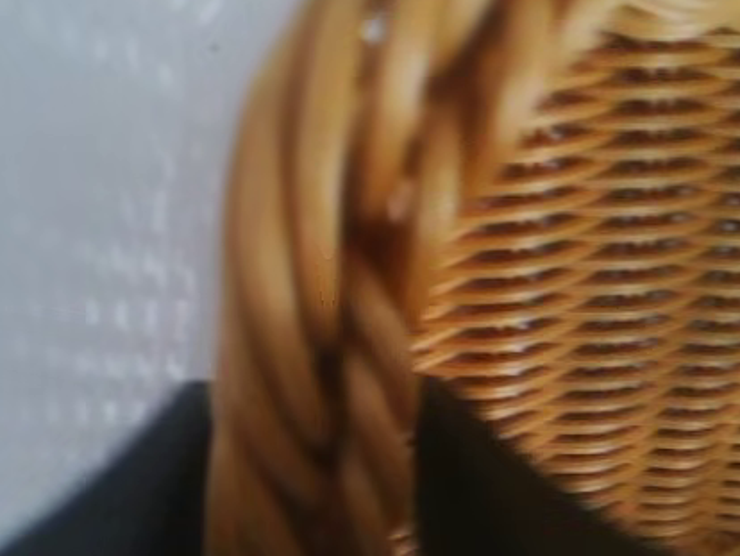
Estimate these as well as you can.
nearest pick (the spot at 34,81, the spot at 231,531) - The spot at 231,531.
the spot at 170,319 or the spot at 183,429 in front - The spot at 183,429.
farther from camera (the spot at 705,263 vs the spot at 445,537) - The spot at 705,263.
range to the spot at 644,286 - 170 millimetres.
direct distance the spot at 705,263–the spot at 644,286 - 12 millimetres.
